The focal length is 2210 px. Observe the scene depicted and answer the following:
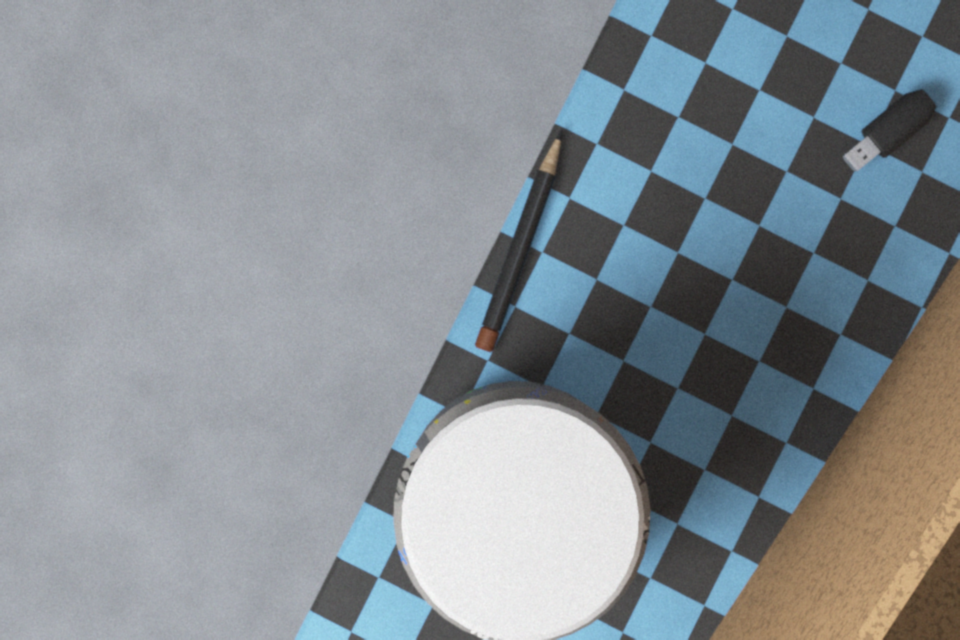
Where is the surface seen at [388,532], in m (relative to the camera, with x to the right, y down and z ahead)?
(-0.036, 0.084, 0.875)

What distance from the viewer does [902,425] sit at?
780 millimetres

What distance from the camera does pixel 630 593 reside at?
87.5 cm

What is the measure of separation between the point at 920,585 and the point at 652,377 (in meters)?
0.134

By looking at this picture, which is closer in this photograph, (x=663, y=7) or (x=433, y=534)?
(x=433, y=534)

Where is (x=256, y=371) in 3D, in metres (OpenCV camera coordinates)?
(-0.161, 0.037, 1.594)

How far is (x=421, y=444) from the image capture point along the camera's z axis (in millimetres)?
760

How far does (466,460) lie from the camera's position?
2.435 ft

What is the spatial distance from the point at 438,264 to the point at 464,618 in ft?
2.838

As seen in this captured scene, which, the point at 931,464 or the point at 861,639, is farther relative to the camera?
the point at 931,464

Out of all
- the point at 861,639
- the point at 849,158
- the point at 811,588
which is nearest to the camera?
the point at 861,639

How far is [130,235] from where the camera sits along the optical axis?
1.595 m

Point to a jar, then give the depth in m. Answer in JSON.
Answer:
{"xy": [521, 513], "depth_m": 0.742}

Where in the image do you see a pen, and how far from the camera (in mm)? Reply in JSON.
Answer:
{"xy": [518, 250], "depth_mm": 868}

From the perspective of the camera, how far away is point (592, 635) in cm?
87.5

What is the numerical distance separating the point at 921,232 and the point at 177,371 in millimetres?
822

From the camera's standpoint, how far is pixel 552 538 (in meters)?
0.742

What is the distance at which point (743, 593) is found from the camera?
86.7cm

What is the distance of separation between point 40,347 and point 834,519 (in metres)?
0.921
